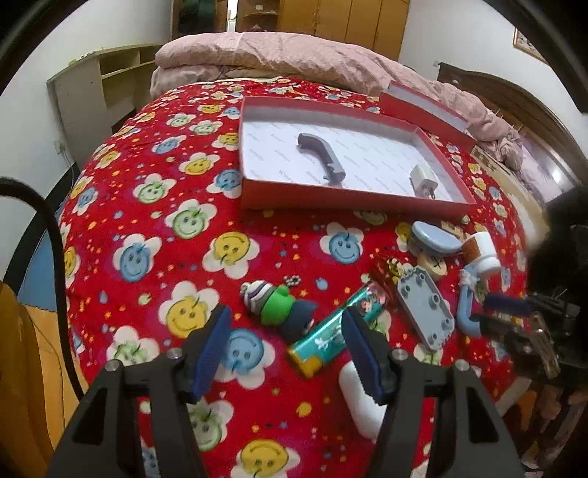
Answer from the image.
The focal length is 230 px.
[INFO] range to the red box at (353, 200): 177 millimetres
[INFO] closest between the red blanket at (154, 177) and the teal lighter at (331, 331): The teal lighter
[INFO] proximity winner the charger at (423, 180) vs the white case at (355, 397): The white case
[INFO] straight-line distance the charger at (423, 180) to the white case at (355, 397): 231 millimetres
